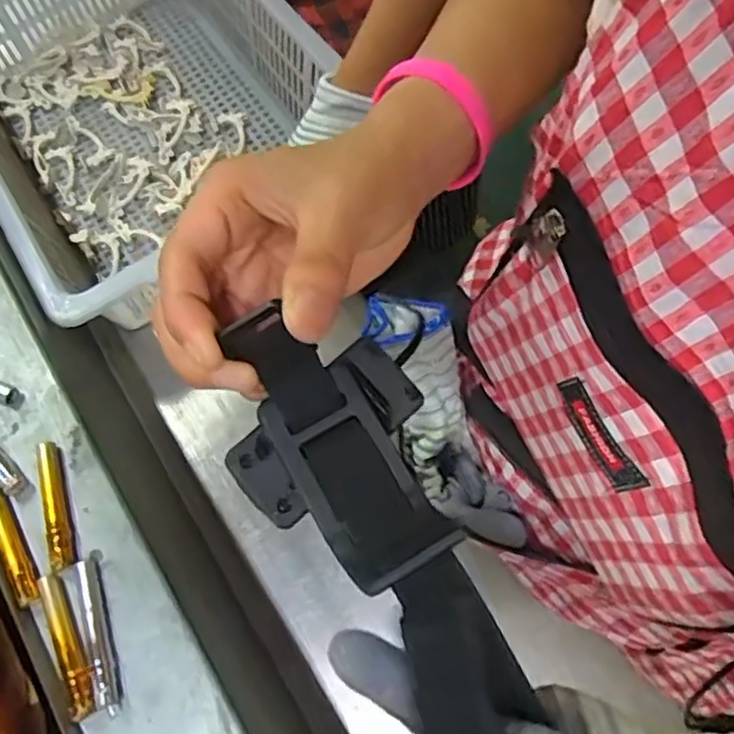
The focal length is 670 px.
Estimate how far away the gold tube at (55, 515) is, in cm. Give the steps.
Opposite edges: (46, 441), (65, 568)
Actual size ≈ 8.9 cm
Size in the image = √((65 - 46)² + (568 - 441)²) = 128 px
Distance = focal length · actual size / size in the image = 670 · 8.9 / 128 = 46.6 cm
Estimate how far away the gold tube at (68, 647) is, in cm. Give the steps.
Opposite edges: (46, 575), (88, 716)
Actual size ≈ 9.5 cm
Size in the image = √((88 - 46)² + (716 - 575)²) = 147 px
Distance = focal length · actual size / size in the image = 670 · 9.5 / 147 = 43.3 cm
